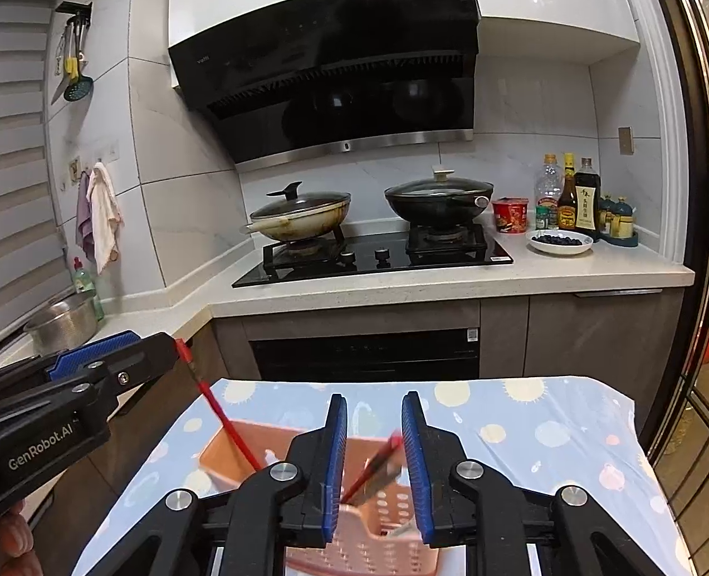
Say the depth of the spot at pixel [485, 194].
87.6 cm
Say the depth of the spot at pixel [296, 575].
24.2 cm
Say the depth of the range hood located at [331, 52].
79.8 cm
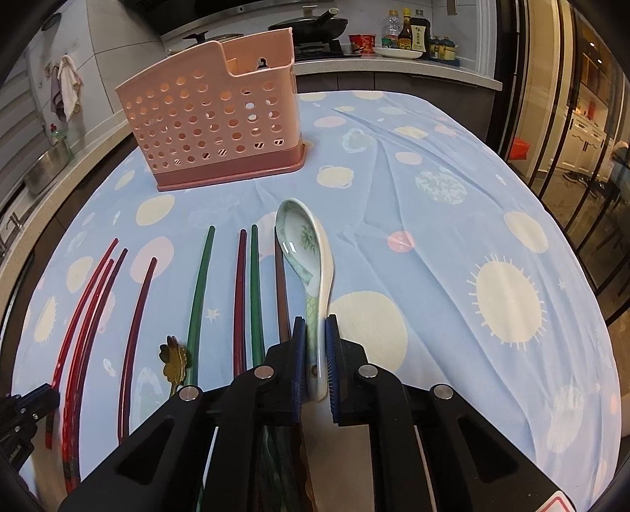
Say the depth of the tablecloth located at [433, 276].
14.0 cm
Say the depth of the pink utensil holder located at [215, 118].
17.8 cm
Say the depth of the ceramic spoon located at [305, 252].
15.3 cm
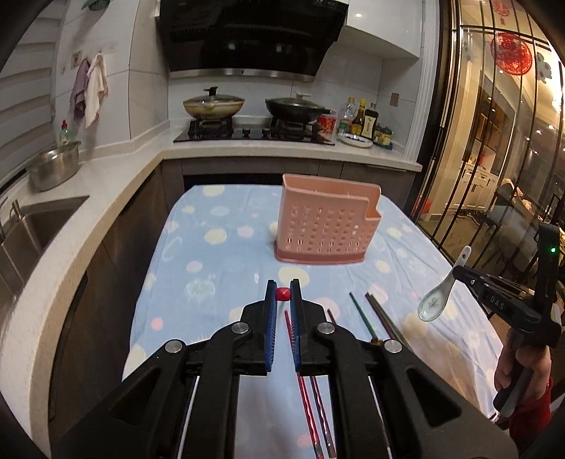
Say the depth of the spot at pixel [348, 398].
4.1 cm
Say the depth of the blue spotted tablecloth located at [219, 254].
39.1 cm
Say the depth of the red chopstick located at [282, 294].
12.5 cm
